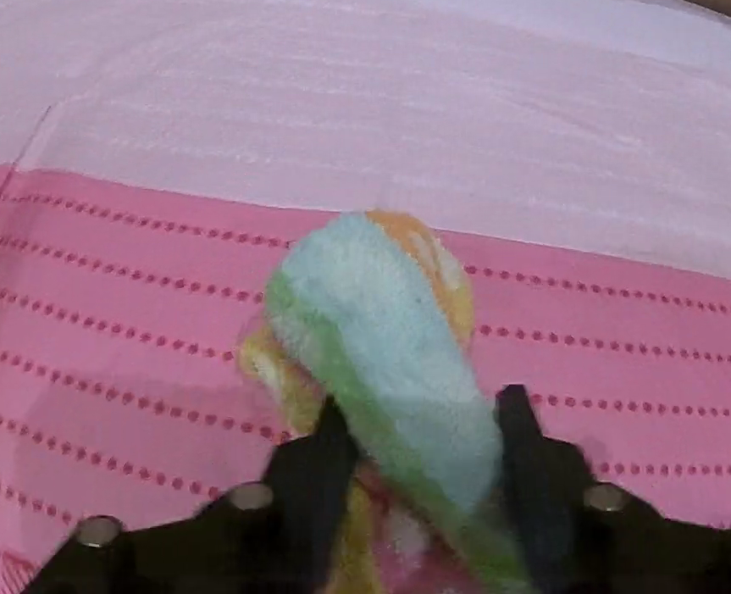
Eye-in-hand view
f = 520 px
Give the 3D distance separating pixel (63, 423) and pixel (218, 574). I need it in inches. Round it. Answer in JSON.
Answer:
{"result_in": 4}
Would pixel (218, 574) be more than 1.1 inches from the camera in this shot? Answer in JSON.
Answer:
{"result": true}
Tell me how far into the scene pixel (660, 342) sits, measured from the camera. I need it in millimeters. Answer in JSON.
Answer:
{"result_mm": 151}
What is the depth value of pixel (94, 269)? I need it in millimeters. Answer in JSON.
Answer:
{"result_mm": 161}
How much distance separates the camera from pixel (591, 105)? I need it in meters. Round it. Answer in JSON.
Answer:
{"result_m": 0.20}
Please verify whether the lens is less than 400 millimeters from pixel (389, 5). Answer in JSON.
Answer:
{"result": true}
